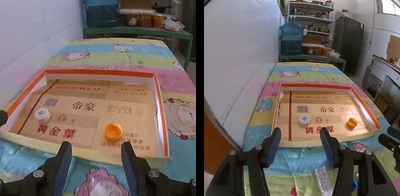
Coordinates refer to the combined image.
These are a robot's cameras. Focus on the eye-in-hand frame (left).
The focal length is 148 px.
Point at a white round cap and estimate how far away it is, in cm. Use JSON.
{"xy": [41, 115], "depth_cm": 27.1}
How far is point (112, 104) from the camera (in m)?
0.293
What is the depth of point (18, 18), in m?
0.349
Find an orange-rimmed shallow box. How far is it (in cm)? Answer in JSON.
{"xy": [162, 108], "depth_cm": 23.9}
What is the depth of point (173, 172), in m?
0.178
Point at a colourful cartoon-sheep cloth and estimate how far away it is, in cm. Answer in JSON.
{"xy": [191, 115], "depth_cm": 25.9}
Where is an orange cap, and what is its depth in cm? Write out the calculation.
Pixel: (112, 130)
Opposite edges: (103, 133), (123, 133)
Apparent size = 123 − 103 = 20 px
Real size ≈ 3.2 cm
Distance from the camera = focal length × real size ÷ apparent size = 148 × 3.2 ÷ 20 = 23.7 cm
